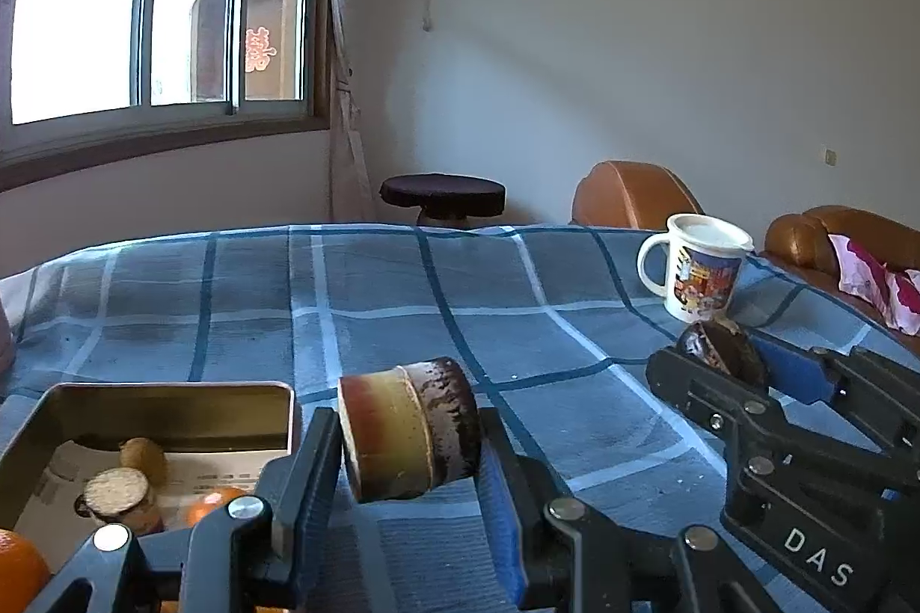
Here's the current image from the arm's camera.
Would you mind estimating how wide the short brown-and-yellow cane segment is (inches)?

Approximately 1.2 in

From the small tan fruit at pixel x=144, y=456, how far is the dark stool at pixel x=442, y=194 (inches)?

Approximately 79.0 in

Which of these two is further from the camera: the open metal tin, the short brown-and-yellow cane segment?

The open metal tin

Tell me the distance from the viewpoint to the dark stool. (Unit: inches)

Approximately 82.4 in

